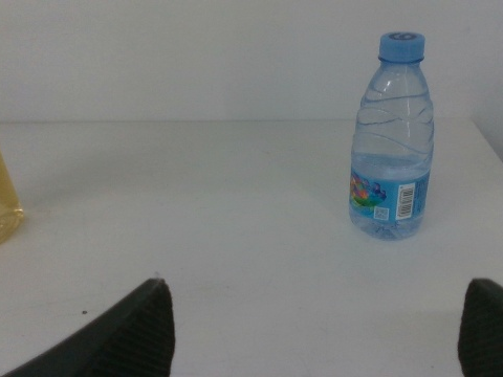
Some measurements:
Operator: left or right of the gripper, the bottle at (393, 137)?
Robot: Right.
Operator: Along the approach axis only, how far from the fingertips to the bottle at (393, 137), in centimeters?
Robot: About 24.7 cm.
